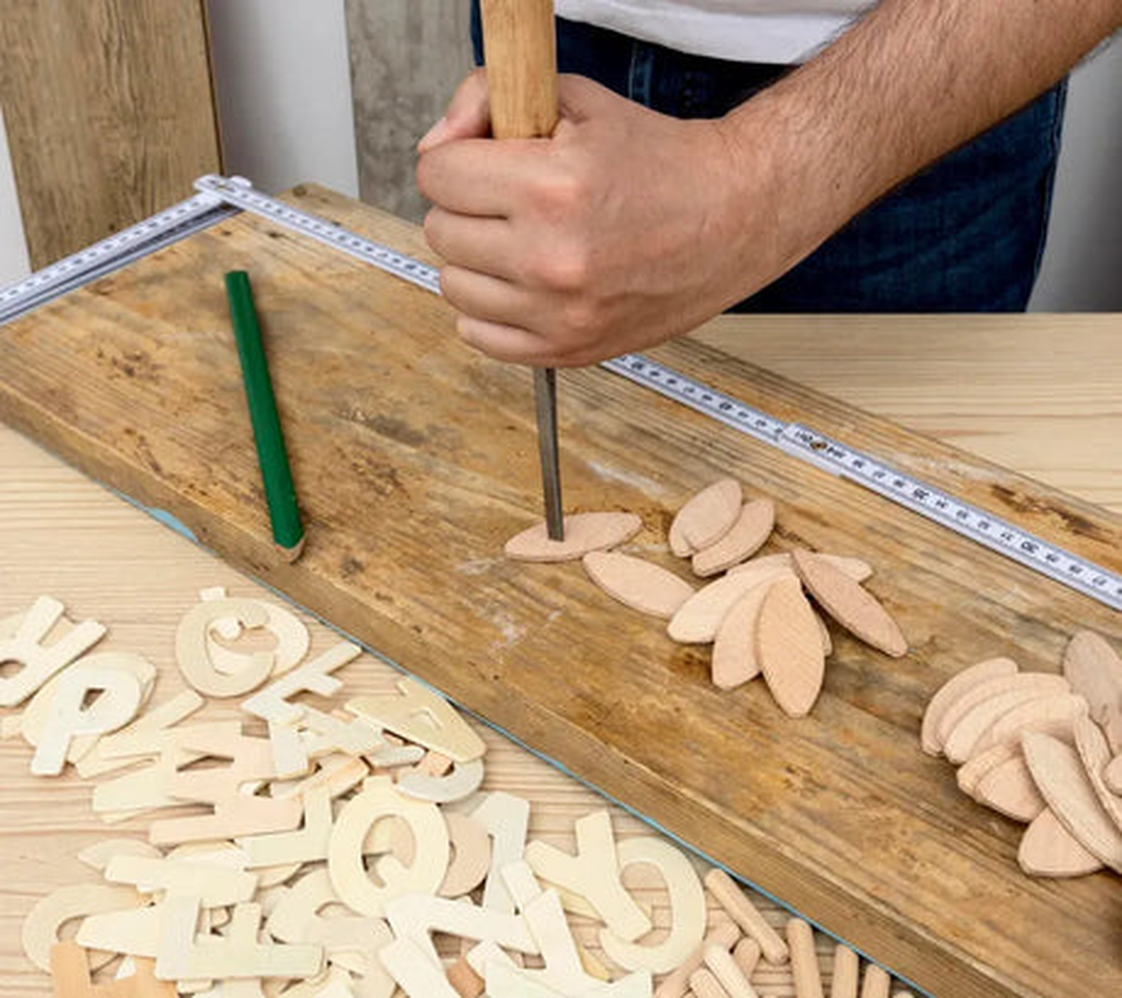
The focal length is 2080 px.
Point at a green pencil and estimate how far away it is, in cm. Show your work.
Position in the image: (264, 418)
Endpoints: (235, 272), (293, 560)
Apparent size = √((293 − 235)² + (560 − 272)²) = 294 px
Physical size ≈ 12.7 cm
Depth = focal length × physical size ÷ apparent size = 2080 × 12.7 ÷ 294 = 89.9 cm
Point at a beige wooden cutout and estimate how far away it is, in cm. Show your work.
Position in the image: (225, 947)
Endpoints: (162, 938), (320, 962)
Apparent size = √((320 − 162)² + (962 − 938)²) = 160 px
Physical size ≈ 5.6 cm
Depth = focal length × physical size ÷ apparent size = 2080 × 5.6 ÷ 160 = 72.8 cm
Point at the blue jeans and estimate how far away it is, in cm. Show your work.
Position in the image: (908, 225)
Endpoints: (474, 20), (1040, 259)
Apparent size = √((1040 − 474)² + (259 − 20)²) = 614 px
Physical size ≈ 32.9 cm
Depth = focal length × physical size ÷ apparent size = 2080 × 32.9 ÷ 614 = 111.5 cm
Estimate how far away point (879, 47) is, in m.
0.86
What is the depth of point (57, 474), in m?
0.96
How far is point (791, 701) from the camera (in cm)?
78.6
